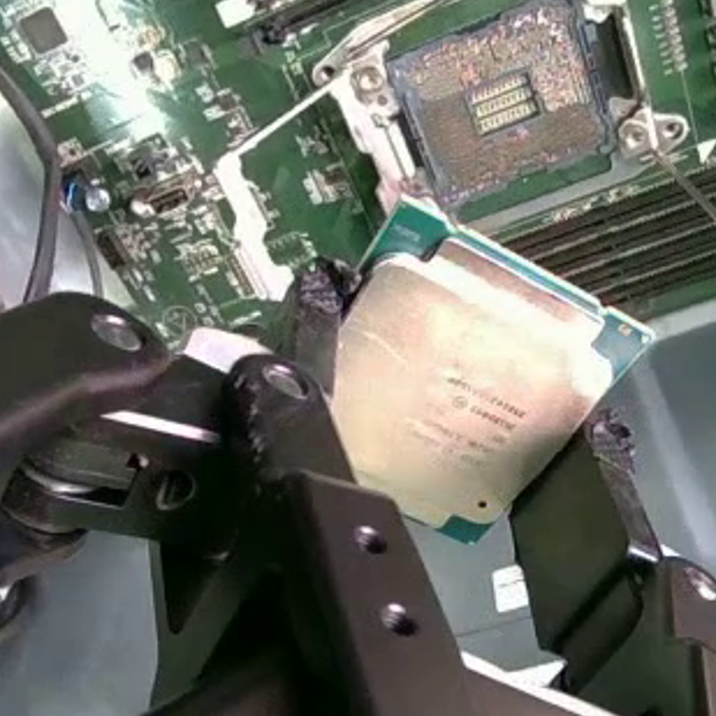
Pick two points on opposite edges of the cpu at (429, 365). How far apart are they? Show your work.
Actual size ≈ 4.2 cm
Edges: (343, 315), (566, 444)
Size in pixels = √((566 - 343)² + (444 - 315)²) = 258 px
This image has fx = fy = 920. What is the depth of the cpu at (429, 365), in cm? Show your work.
Distance from the camera = focal length · actual size / size in pixels = 920 · 4.2 / 258 = 15.0 cm
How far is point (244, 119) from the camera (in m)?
0.289
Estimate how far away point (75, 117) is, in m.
0.289
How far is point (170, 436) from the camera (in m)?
0.107
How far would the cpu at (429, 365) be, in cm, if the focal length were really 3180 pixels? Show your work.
Distance from the camera = focal length · actual size / size in pixels = 3180 · 4.2 / 258 = 51.8 cm
